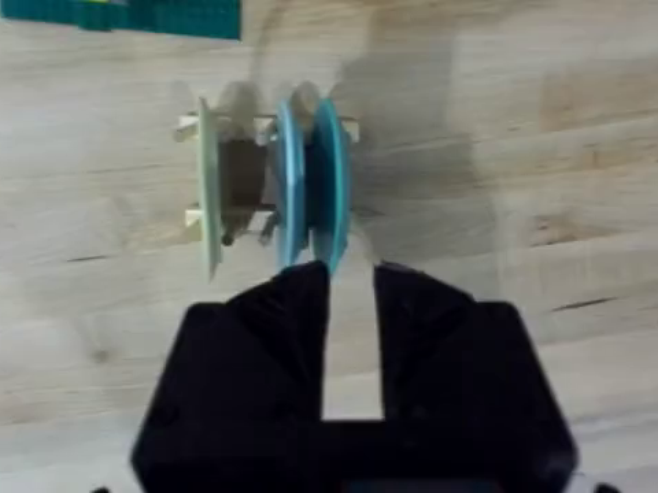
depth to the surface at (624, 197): 392 millimetres.
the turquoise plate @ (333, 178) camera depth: 264 millimetres.
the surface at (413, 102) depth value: 368 millimetres.
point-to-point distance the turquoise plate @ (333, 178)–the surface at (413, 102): 140 millimetres.
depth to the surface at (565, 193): 391 millimetres.
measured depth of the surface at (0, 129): 370 millimetres.
